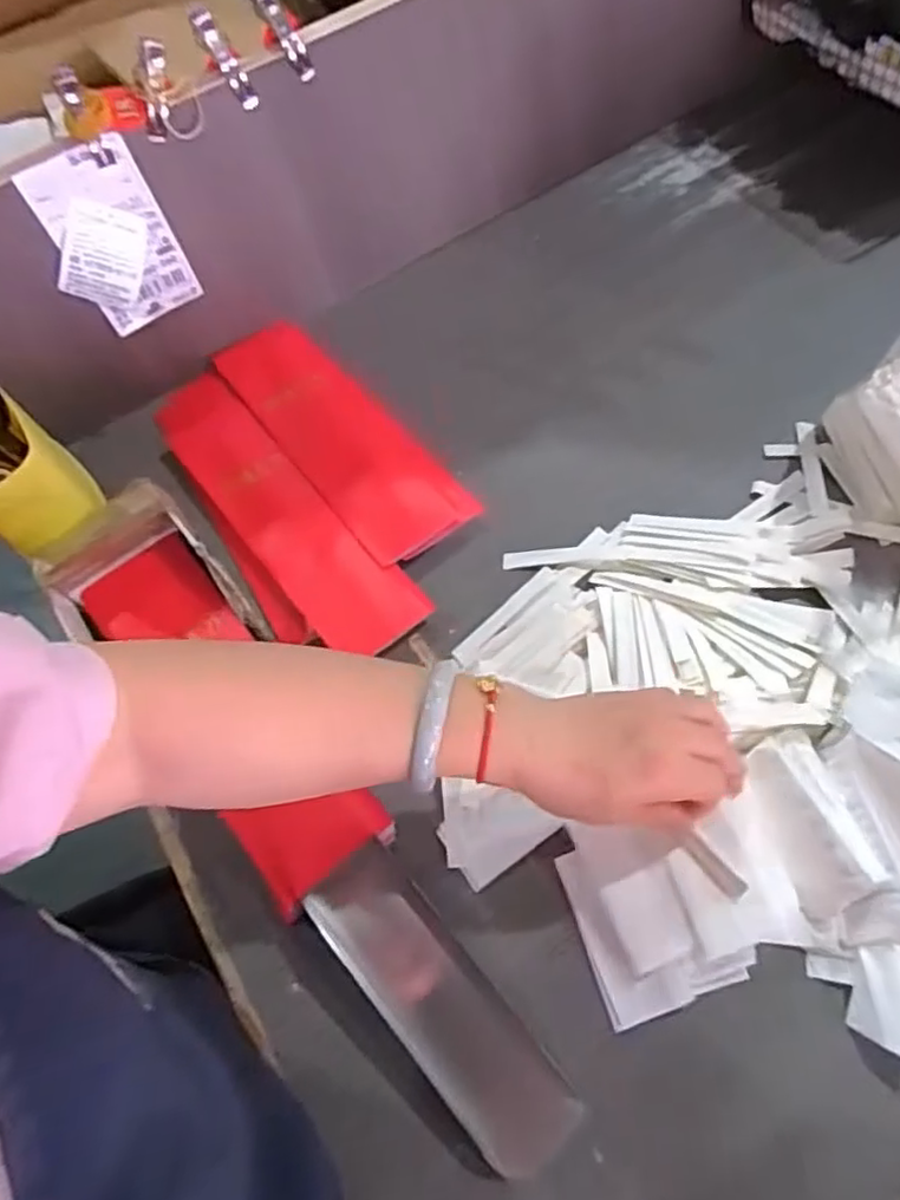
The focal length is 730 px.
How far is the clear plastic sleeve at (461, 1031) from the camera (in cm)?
41.0
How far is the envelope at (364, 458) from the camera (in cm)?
59.5
